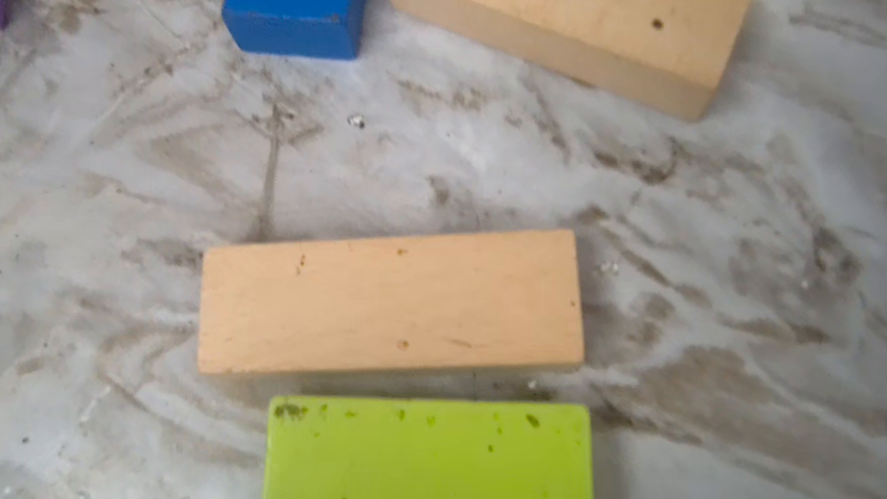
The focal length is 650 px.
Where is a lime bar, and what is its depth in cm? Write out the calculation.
Pixel: (406, 489)
Endpoints: (264, 482), (592, 498)
Size in the image = √((592 − 264)² + (498 − 482)²) = 328 px
Actual size ≈ 5.9 cm
Distance = focal length × actual size / size in the image = 650 × 5.9 / 328 = 11.7 cm
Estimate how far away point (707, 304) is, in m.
0.13
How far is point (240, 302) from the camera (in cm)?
13.1
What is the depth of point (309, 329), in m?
0.13
